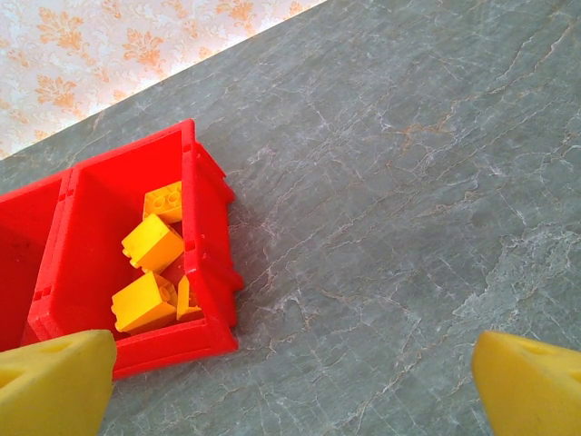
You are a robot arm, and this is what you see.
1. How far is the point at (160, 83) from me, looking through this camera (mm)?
492 mm
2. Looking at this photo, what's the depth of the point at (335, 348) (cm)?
24.5 cm
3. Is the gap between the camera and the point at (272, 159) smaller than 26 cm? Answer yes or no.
no
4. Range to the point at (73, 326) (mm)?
250 mm
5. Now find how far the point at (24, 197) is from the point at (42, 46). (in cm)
24.7 cm
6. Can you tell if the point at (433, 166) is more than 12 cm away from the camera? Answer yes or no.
yes
